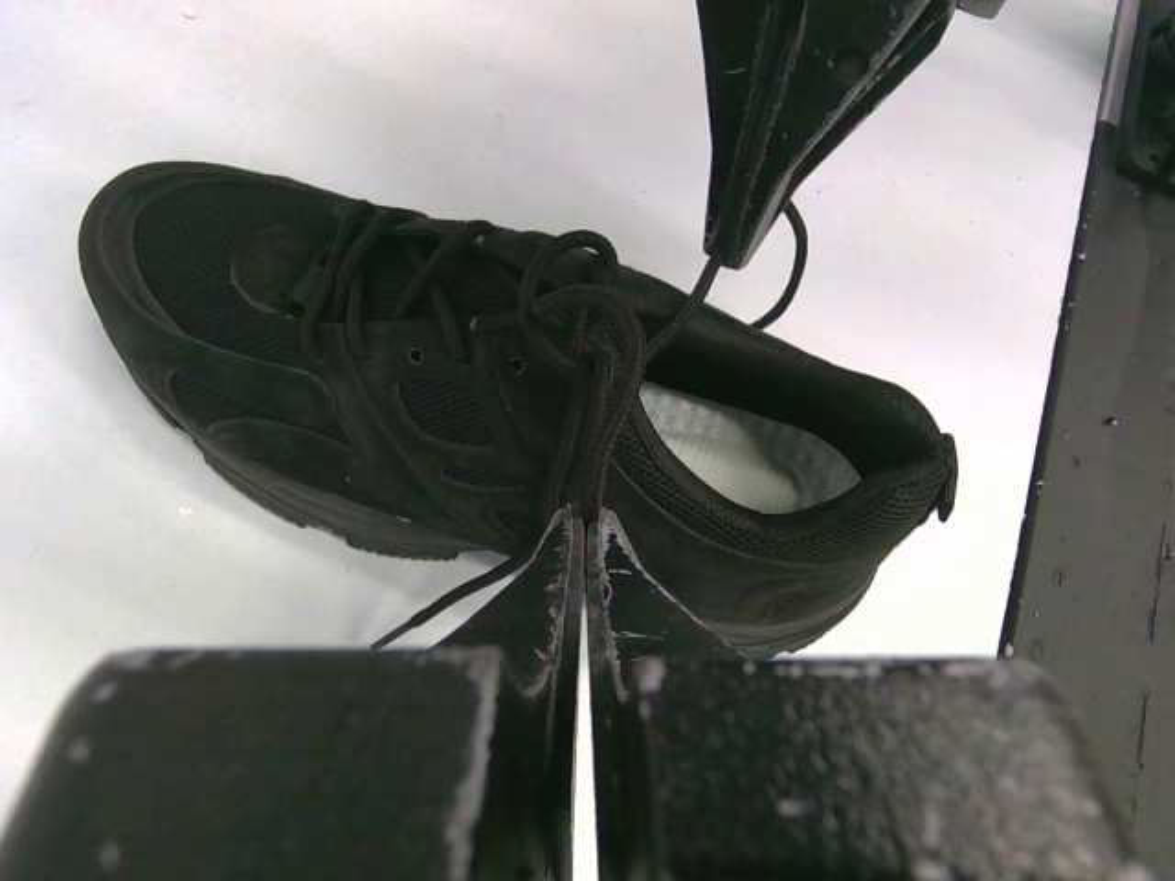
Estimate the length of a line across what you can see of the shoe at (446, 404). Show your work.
Real size ≈ 24.6 cm
Endpoints: (114, 344), (951, 495)
Apparent size = √((951 − 114)² + (495 − 344)²) = 851 px
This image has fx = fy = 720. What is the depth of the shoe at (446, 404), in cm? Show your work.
Distance = focal length × real size / apparent size = 720 × 24.6 / 851 = 20.8 cm
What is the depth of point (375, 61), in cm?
32.1
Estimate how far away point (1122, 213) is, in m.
0.378
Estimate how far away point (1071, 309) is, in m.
0.353
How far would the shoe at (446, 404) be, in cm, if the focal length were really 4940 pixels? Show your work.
Distance = focal length × real size / apparent size = 4940 × 24.6 / 851 = 142.8 cm
